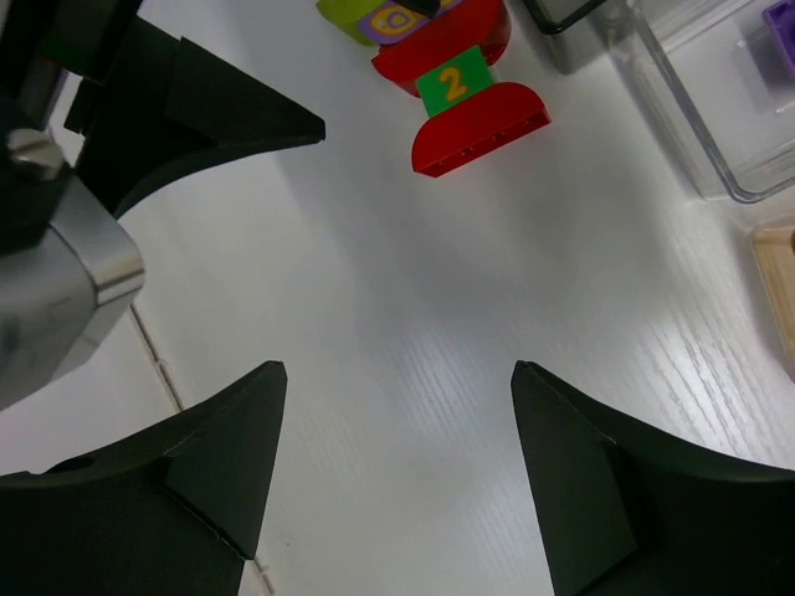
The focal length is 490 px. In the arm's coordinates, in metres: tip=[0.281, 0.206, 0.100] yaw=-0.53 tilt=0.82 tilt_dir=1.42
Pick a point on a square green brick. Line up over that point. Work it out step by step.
Square green brick: pixel (462, 77)
Spot straight below the gripper: (480, 322)
Gap right in the picture: about -0.003 m
Gap up in the picture: about 0.113 m
Picture right, in the arm's axes = (cos(yaw), sin(yaw)) = (cos(-0.53), sin(-0.53)) = (0.863, -0.506)
Picture up, in the arm's axes = (-sin(yaw), cos(yaw)) = (0.506, 0.863)
Move = gap right * picture right + gap up * picture up = -0.003 * (0.863, -0.506) + 0.113 * (0.506, 0.863) = (0.055, 0.099) m
Goal = tip + move = (0.281, 0.206) + (0.055, 0.099) = (0.336, 0.305) m
Length of the move = sqrt(0.055^2 + 0.099^2) = 0.113 m
Lined up already (within 0.02 m)? 0.113 >= 0.02, so no
